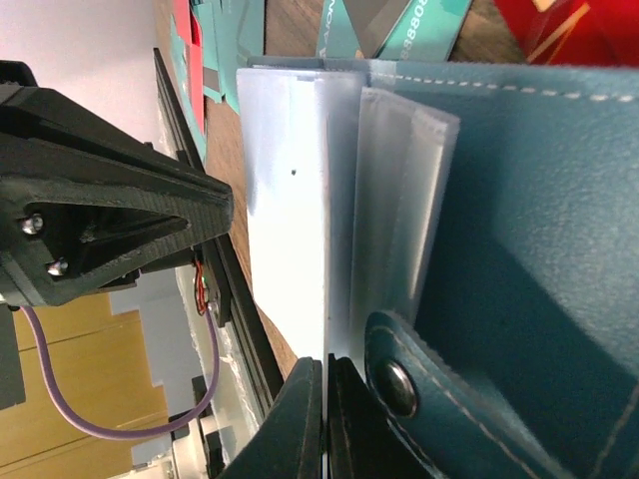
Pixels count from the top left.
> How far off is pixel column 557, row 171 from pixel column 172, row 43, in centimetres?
40.2cm or so.
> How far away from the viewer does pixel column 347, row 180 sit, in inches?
The camera is 3.6in from pixel column 347, row 180.
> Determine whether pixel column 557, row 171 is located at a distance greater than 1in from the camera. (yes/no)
Yes.
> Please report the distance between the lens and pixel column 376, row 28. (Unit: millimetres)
I'd say 92mm.
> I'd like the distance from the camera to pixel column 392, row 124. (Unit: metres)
About 0.075m.
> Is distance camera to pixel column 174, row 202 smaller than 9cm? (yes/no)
No.
